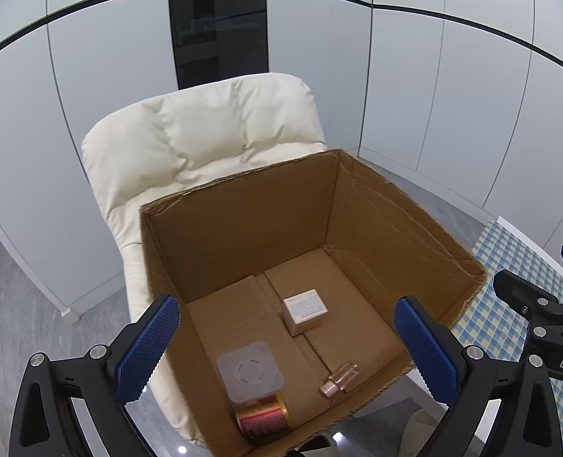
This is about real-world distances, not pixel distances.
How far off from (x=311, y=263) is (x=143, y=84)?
698mm

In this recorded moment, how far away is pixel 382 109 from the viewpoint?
1331mm

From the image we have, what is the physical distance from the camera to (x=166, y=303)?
9.5 cm

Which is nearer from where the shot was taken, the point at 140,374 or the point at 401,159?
the point at 140,374

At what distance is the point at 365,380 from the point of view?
313 mm

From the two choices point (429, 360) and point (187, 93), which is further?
point (187, 93)

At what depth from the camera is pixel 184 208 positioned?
0.967ft

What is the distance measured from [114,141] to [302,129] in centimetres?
38.3

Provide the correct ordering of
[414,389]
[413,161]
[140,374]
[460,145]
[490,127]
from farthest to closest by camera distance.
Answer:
1. [413,161]
2. [460,145]
3. [490,127]
4. [414,389]
5. [140,374]

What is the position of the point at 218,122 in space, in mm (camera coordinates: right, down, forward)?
(-129, -216, 479)

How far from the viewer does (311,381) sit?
0.319 metres

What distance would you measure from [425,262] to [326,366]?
207 mm

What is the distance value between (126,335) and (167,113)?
47.2 cm

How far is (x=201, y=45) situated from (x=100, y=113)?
1.249 ft

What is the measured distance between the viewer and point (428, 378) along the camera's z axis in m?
0.067

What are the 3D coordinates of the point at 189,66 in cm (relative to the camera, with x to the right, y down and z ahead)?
(-29.9, -51.8, 66.2)

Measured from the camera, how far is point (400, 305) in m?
0.100

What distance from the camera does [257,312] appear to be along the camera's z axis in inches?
15.82

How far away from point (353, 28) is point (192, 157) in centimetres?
116.8

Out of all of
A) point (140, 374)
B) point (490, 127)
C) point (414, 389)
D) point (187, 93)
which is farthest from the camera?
point (490, 127)

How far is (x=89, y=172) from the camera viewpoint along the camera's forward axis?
35.2cm

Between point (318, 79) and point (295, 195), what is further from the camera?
point (318, 79)

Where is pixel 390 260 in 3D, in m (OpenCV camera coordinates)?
(0.162, 0.048, 0.353)
